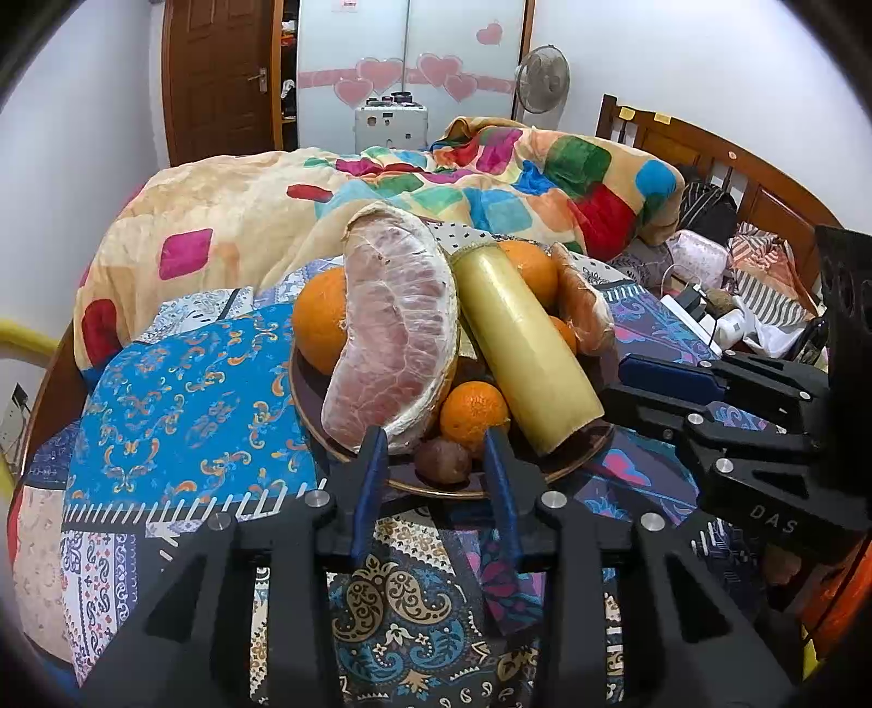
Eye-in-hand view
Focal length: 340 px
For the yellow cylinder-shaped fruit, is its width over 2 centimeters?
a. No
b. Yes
b.
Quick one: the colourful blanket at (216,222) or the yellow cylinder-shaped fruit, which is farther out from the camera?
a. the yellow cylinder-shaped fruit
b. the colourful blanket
b.
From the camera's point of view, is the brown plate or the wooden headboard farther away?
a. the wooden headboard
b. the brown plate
a.
